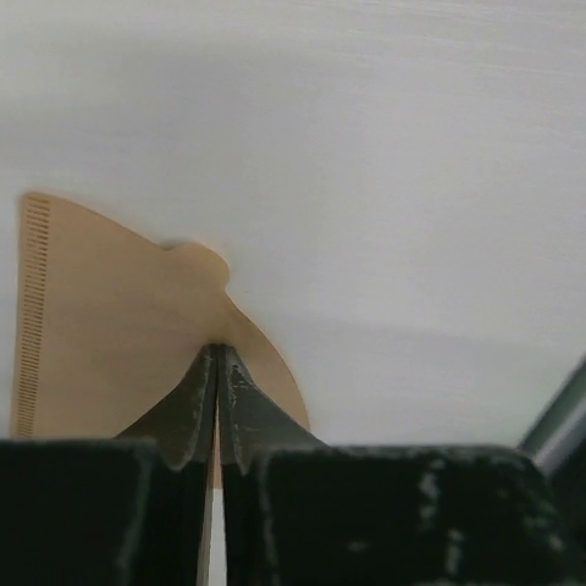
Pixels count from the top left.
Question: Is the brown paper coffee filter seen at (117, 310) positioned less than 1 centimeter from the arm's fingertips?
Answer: No.

